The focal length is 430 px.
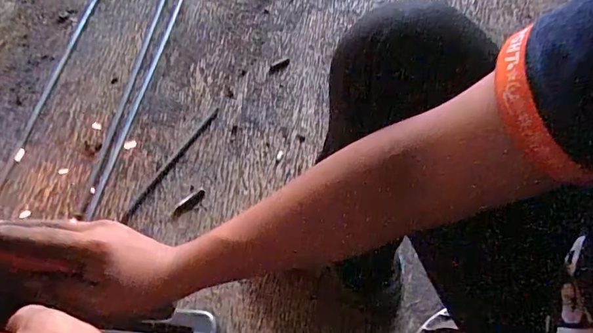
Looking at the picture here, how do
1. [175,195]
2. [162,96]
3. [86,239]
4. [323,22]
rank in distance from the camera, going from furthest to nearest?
1. [323,22]
2. [162,96]
3. [175,195]
4. [86,239]

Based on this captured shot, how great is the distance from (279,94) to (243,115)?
0.317 ft

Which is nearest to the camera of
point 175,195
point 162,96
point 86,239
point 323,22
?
point 86,239

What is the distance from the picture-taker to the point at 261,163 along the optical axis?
842 millimetres

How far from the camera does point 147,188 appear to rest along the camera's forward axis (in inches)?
31.20

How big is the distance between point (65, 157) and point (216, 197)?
0.295 metres

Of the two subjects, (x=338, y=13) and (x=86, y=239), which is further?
(x=338, y=13)

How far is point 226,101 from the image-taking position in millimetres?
898

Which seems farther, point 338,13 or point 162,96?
point 338,13

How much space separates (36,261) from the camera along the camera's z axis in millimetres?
337

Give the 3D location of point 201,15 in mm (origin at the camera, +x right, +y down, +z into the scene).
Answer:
(-225, -360, 1032)

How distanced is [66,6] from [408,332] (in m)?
1.017

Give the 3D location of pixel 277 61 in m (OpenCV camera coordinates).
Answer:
(-0.043, -0.232, 0.965)

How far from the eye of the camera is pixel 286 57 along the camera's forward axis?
0.974 m

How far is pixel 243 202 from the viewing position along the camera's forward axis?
798mm

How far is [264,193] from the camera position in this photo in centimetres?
81.0

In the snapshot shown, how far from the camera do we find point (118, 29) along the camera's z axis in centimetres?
100.0

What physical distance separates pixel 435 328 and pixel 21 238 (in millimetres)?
579

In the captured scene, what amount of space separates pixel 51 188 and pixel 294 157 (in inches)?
17.56

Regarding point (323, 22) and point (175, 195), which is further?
point (323, 22)

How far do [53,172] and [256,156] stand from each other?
372mm

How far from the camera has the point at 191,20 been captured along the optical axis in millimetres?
1021

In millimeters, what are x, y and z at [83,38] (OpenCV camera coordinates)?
(-477, -287, 973)
